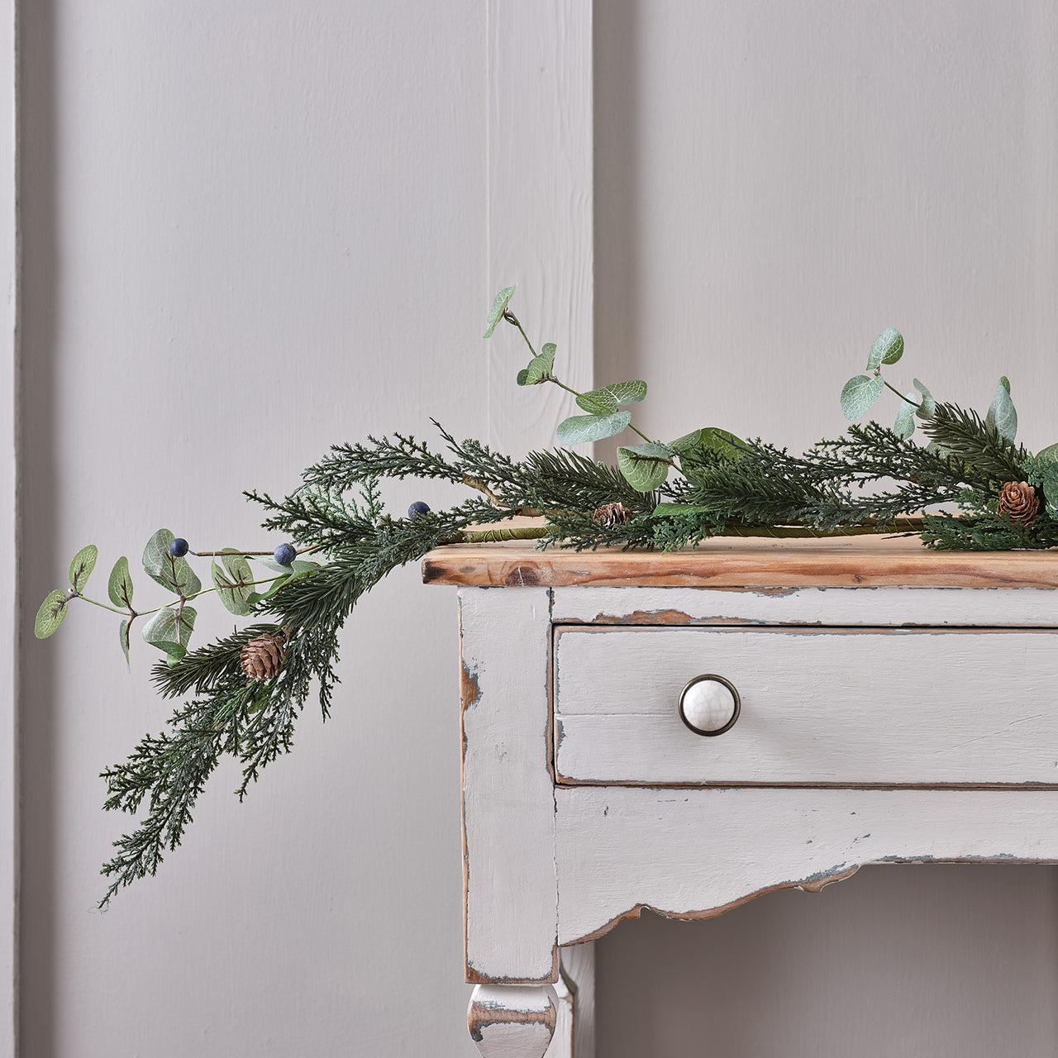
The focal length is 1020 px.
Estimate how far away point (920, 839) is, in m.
0.55
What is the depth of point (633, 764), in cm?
55.2
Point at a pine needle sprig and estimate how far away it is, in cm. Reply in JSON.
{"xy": [577, 483], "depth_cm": 64.0}
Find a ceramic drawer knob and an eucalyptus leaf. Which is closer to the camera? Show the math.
Ceramic drawer knob: at (709, 705), depth: about 53.4 cm
Eucalyptus leaf: at (710, 442), depth: about 64.6 cm
Comparison: 53.4 < 64.6
Answer: ceramic drawer knob
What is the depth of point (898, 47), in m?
0.88
